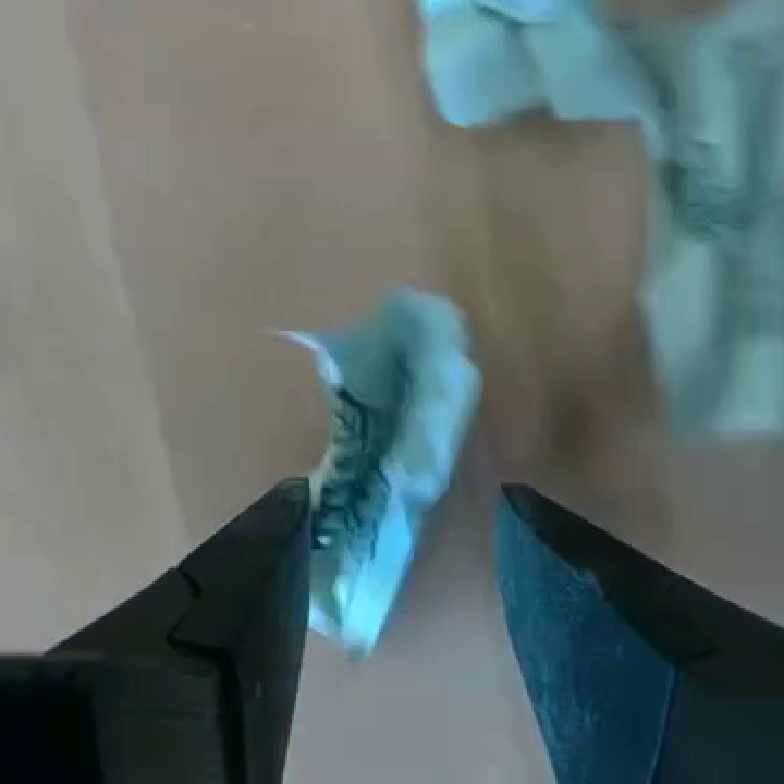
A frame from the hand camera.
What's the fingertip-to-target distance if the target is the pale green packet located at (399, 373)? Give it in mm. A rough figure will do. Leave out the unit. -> 25
